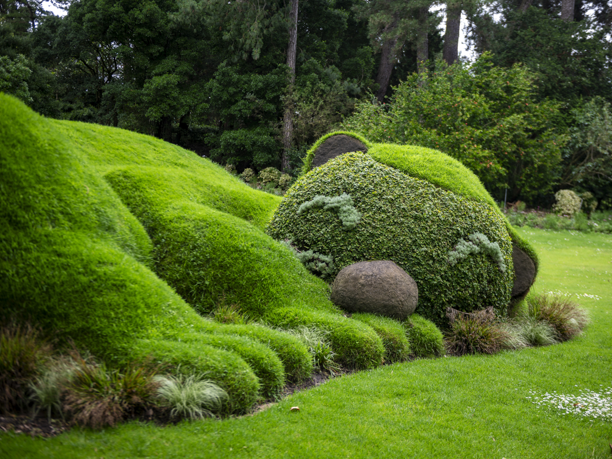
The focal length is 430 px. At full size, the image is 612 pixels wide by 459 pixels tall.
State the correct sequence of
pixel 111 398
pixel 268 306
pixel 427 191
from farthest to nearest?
pixel 427 191 → pixel 268 306 → pixel 111 398

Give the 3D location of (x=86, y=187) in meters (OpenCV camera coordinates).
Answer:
(-2.40, -0.46, 4.82)

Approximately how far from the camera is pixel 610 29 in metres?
27.5

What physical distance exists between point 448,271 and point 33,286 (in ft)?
18.5

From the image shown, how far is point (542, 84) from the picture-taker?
25.4 m

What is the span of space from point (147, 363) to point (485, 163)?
16025 millimetres

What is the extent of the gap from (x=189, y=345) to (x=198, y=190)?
13.9 ft

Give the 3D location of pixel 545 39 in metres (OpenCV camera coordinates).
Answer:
(14.55, -11.54, 25.79)

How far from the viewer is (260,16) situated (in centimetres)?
2325

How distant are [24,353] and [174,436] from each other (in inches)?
52.3

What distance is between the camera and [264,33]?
23037 mm

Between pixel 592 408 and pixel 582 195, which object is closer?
pixel 592 408

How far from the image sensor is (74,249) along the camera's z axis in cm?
410

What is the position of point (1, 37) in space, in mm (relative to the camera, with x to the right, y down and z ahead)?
(-17879, -11306, 25999)

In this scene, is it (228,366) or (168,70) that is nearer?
(228,366)

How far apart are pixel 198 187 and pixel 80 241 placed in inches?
152

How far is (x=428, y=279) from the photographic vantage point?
22.6ft

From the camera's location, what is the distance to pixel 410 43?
32.3 m

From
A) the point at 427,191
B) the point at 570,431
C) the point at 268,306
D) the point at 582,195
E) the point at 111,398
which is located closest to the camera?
the point at 111,398

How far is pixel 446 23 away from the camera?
82.8 feet

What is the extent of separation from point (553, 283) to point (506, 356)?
22.0 feet

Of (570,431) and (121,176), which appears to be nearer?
(570,431)

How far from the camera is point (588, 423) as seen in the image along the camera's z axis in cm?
466
